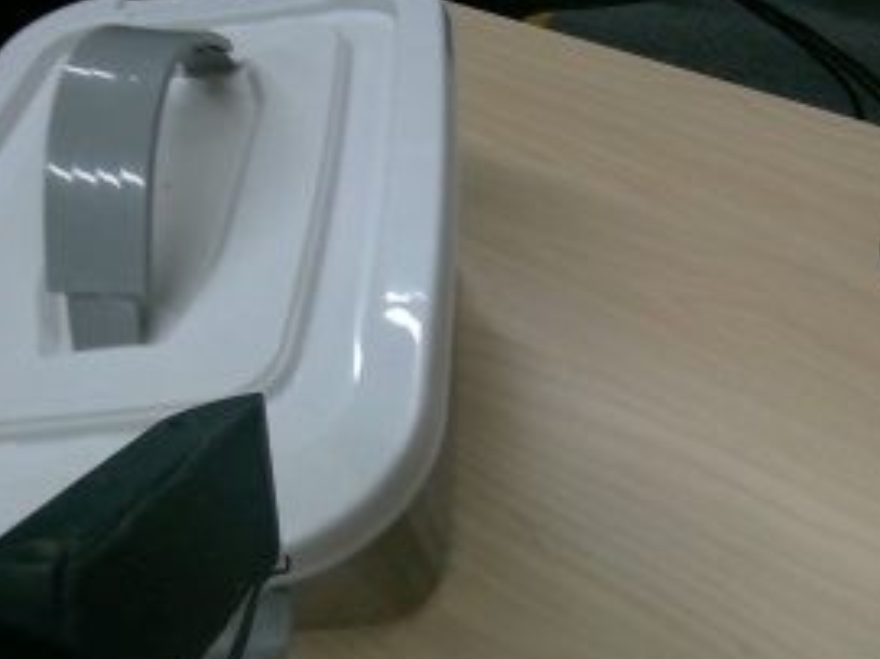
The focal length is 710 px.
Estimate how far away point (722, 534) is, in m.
0.271
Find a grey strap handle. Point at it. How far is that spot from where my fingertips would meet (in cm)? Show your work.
Where the fingertips would meet: pixel (602, 424), depth ~ 11.2 cm
Grey strap handle: pixel (125, 56), depth ~ 18.6 cm
Ahead = object depth - fingertip depth = 18.6 - 11.2 = 7.4 cm
Right of the fingertips ~ -12.1 cm
Down from the fingertips ~ -9.2 cm
Distance = sqrt(ahead**2 + right**2 + down**2) = sqrt(7.4**2 + (-12.1)**2 + (-9.2)**2) = 16.9 cm
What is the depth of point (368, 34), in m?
0.254
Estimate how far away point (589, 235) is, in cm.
36.8
